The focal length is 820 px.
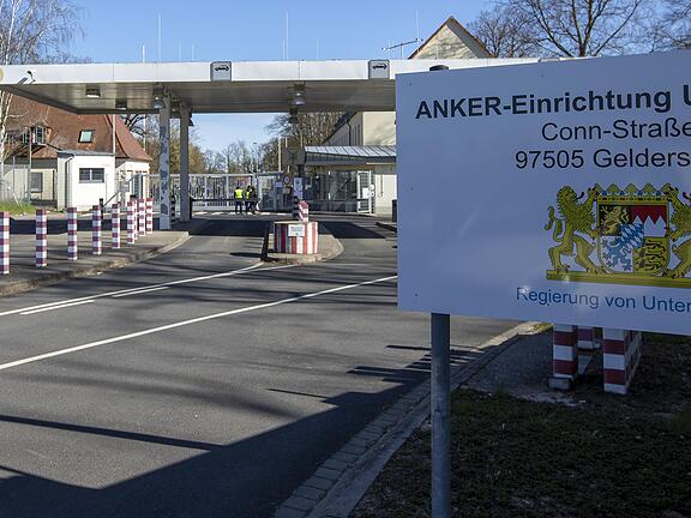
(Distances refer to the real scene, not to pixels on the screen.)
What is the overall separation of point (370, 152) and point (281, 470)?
42.8 metres

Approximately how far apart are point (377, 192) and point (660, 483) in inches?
1979

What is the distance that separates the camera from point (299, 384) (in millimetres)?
7426

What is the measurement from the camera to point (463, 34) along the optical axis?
65.5 meters

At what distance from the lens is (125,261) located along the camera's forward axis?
1917cm

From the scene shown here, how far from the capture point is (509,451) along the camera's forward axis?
519 centimetres

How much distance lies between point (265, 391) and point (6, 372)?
2.60 metres

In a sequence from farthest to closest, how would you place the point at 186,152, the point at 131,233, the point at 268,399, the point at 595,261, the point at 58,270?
the point at 186,152 > the point at 131,233 > the point at 58,270 > the point at 268,399 > the point at 595,261

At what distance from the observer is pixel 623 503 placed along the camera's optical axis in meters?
4.29

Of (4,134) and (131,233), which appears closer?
(131,233)

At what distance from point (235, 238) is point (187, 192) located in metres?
7.87

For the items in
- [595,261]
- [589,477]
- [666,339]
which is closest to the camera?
[595,261]

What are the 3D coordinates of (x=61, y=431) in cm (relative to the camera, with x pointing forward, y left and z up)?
(594, 203, -123)

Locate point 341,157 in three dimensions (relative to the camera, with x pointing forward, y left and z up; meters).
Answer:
(47.39, 0.24, 5.84)

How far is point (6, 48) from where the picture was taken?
47.1 metres

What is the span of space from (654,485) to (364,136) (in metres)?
61.8

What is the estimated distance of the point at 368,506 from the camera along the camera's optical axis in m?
4.36

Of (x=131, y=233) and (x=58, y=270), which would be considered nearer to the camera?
(x=58, y=270)

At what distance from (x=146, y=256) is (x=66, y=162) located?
3149 cm

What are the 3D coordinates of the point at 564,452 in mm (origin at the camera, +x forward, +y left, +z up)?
(5157, -1381, -1222)

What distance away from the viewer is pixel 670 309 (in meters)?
3.12

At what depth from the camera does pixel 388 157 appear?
152 ft

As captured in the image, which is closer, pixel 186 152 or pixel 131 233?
pixel 131 233
